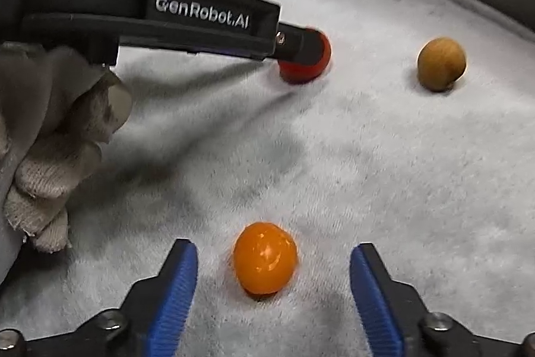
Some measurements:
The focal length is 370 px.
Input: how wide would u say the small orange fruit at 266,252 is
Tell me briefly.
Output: My estimate is 2.6 centimeters.
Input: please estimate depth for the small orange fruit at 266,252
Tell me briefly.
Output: Somewhere near 12.9 centimeters.
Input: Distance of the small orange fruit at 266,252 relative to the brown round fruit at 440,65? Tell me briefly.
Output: The distance is about 13.4 centimeters.
